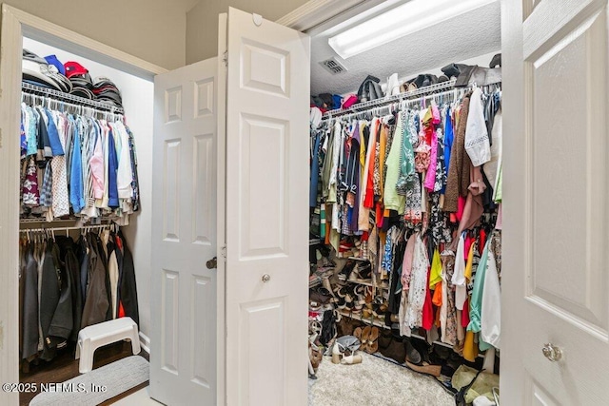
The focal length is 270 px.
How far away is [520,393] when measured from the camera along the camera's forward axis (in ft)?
2.30

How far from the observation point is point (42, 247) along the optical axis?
2062 mm

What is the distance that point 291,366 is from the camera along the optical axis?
132cm

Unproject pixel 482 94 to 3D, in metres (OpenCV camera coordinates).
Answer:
(1.12, -0.68, 1.69)

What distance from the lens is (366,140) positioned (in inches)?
85.1

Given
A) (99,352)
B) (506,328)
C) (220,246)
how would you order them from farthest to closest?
(99,352), (220,246), (506,328)

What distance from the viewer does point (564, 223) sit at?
1.84 ft

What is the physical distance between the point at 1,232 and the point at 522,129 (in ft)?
6.34

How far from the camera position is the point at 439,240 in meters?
1.84

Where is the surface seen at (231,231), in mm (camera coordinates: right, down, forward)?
(-303, 119, 1120)

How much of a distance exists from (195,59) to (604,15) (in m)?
1.89

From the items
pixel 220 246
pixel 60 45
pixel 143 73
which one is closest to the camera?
pixel 220 246

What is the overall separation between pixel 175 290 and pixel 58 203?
45.5 inches

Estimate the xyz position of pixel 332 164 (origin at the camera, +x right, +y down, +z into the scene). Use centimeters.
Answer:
(24, -32, 226)

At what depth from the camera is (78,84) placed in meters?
2.25

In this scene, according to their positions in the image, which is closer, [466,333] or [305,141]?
[305,141]

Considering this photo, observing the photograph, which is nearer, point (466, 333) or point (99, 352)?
point (466, 333)

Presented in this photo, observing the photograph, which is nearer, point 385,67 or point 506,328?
point 506,328

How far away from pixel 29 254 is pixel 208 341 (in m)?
1.65

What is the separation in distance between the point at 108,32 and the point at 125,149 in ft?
3.45

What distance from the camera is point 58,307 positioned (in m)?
2.02

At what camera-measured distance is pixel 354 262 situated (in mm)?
2471

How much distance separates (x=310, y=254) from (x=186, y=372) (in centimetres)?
136
